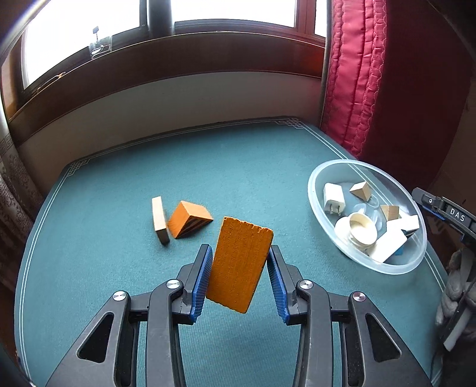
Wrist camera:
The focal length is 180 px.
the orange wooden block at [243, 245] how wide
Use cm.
about 2.9 cm
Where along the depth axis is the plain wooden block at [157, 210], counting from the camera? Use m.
about 0.220 m
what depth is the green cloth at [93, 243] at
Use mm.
about 206 mm
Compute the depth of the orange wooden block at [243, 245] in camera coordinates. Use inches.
about 3.9 in
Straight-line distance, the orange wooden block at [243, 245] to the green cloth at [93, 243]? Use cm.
about 24.8 cm
